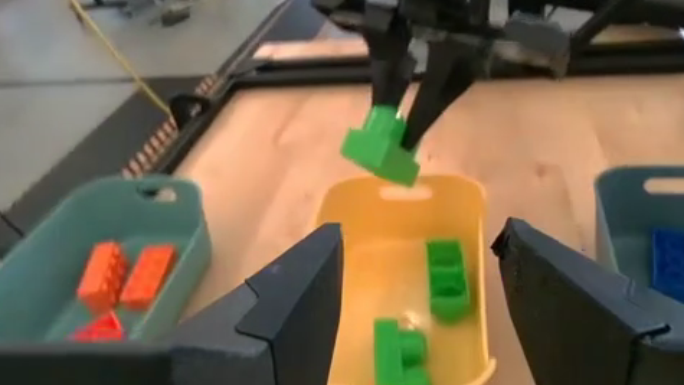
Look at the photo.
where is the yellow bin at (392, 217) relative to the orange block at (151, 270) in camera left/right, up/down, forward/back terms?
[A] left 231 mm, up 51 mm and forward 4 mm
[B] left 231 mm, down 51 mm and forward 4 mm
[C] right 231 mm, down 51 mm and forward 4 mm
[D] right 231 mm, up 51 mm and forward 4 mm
D
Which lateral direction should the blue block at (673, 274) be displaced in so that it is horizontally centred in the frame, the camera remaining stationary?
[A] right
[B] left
B
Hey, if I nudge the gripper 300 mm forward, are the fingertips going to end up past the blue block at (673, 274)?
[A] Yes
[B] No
A
